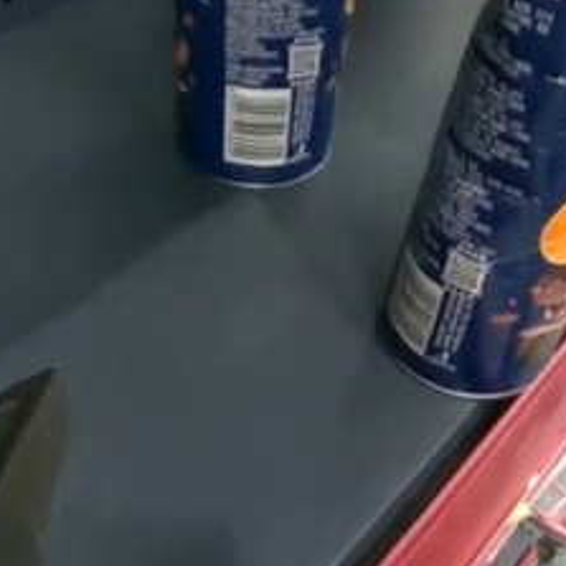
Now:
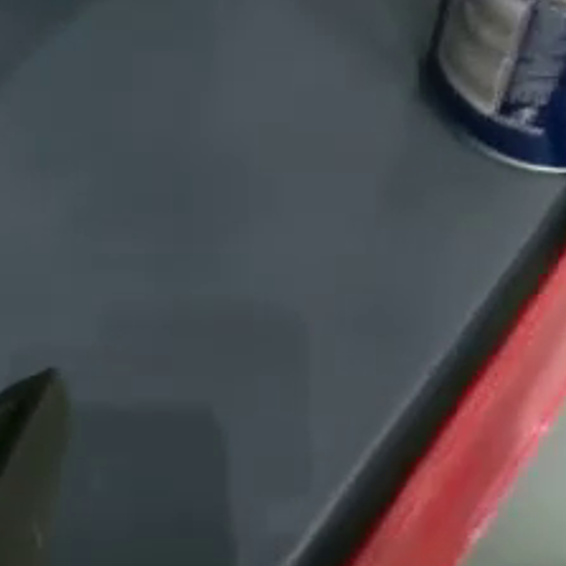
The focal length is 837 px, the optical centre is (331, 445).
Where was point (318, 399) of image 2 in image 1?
[283, 542]
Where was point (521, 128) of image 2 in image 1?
[442, 365]
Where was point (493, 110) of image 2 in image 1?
[423, 352]
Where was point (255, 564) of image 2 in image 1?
out of view
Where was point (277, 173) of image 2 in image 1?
[268, 382]
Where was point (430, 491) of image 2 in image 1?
out of view
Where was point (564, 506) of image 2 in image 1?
out of view
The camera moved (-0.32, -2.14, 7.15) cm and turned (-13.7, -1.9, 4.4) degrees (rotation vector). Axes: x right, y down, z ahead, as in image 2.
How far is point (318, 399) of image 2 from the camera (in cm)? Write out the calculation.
Match in image 1: (283, 542)
Lens distortion: small
Without the rotation = (283, 542) rotated by (13.7, 1.9, -4.4) degrees = (311, 343)
Shift in y = 343 − 399 = -56 px
Pixels from centre = 343 − 445 = -102 px
Depth = (focal length × move down − pixels from centre × move ahead) ÷ shift = (837 × (-2.14) − (-102) × 7.15) ÷ (-56) = (-1791.18 − (-729.3)) ÷ (-56) = -1061.88 ÷ (-56) = 19.0 cm
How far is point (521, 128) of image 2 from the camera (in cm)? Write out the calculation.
Match in image 1: (442, 365)
Lens distortion: small
Without the rotation = (442, 365) rotated by (13.7, 1.9, -4.4) degrees = (463, 143)
Shift in x = 463 − 521 = -58 px
Pixels from centre = 463 − 331 = 132 px
Depth = (focal length × move right − pixels from centre × move ahead) ÷ shift = (837 × (-0.32) − 132 × 7.15) ÷ (-58) = (-267.84 − 943.8) ÷ (-58) = -1211.64 ÷ (-58) = 20.9 cm
